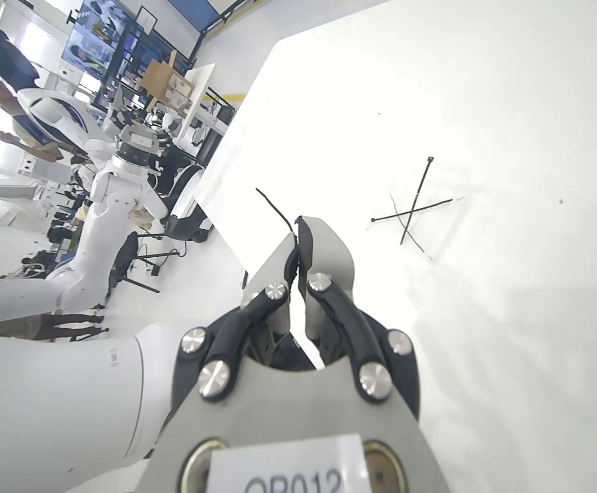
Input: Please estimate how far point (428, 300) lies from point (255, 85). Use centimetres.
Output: 76.9 centimetres
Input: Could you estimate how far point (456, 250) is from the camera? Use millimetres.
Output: 220 millimetres
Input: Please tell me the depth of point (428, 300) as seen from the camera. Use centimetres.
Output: 22.1 centimetres
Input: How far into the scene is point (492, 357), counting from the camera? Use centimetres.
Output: 18.0 centimetres
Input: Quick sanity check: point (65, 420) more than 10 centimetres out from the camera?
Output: yes
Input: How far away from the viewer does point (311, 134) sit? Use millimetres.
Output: 423 millimetres
